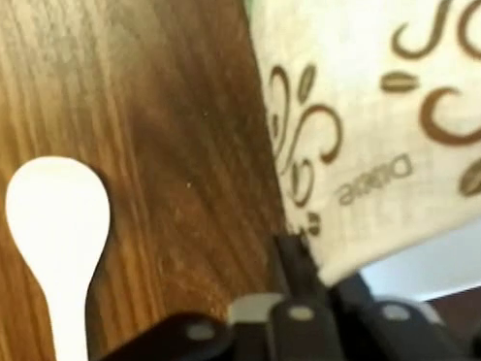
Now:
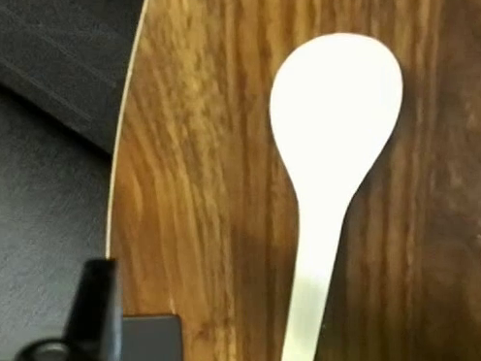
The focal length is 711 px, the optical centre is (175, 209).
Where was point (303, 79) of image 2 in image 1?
[25, 193]
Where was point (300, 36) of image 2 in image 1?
[26, 163]
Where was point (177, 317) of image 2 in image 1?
out of view
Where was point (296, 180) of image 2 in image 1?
[40, 277]
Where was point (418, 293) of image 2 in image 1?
out of view
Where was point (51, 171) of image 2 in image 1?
out of view
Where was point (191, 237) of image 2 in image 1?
out of view
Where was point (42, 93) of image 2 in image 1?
out of view
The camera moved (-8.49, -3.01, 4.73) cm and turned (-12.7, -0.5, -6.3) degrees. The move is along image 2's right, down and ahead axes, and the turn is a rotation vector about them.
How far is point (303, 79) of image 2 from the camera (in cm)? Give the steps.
Same point in image 1: (25, 193)
Lens distortion: small
With the camera's turn undone = (25, 193) rotated by (12.7, 0.5, 6.3) degrees = (38, 16)
Shift in x = 38 − 303 = -265 px
Pixels from centre = 38 − 175 = -137 px
Depth = (focal length × move right − pixels from centre × move ahead) / shift = (711 × (-8.49) − (-137) × 4.73) / (-265) = (-6036.39 − (-648.01)) / (-265) = -5388.38 / (-265) = 20.3 cm
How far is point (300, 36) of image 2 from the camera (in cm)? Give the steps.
Same point in image 1: (26, 163)
Lens distortion: small
With the camera's turn undone = (26, 163) rotated by (12.7, 0.5, 6.3) degrees = (41, -17)
Shift in x = 41 − 300 = -259 px
Pixels from centre = 41 − 175 = -134 px
Depth = (focal length × move right − pixels from centre × move ahead) / shift = (711 × (-8.49) − (-134) × 4.73) / (-259) = (-6036.39 − (-633.82)) / (-259) = -5402.57 / (-259) = 20.9 cm
